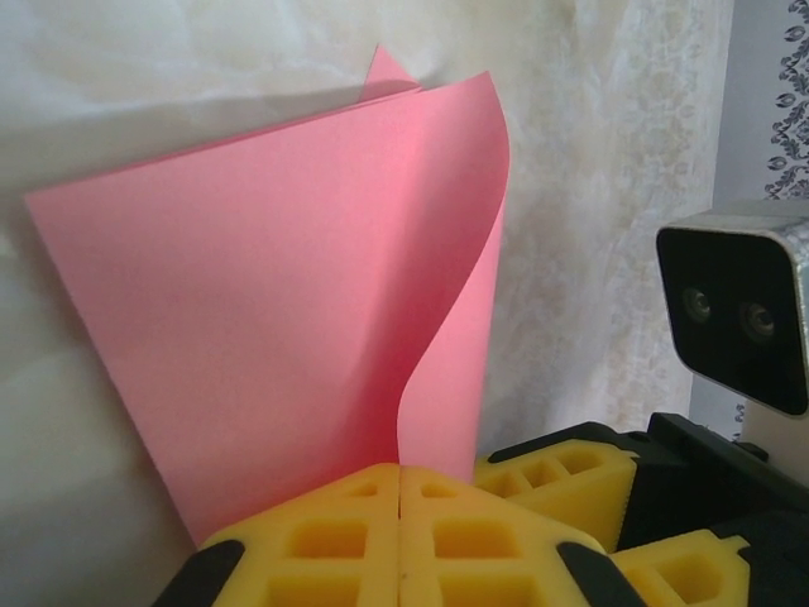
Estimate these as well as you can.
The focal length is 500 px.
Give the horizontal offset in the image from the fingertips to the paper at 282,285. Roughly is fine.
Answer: Left by 2 cm.
